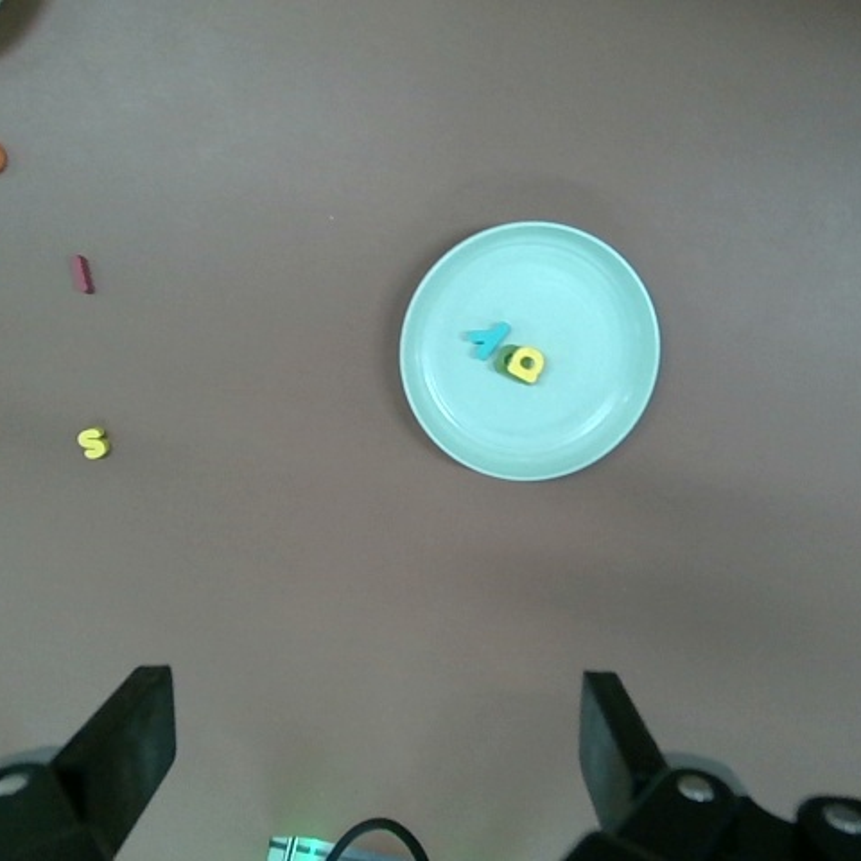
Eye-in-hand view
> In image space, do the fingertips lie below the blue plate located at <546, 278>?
yes
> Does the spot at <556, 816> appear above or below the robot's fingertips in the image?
below
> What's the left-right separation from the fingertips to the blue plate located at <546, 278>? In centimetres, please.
right by 10.5
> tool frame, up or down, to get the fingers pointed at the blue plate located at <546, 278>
up
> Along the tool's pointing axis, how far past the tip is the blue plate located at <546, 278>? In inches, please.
15.4
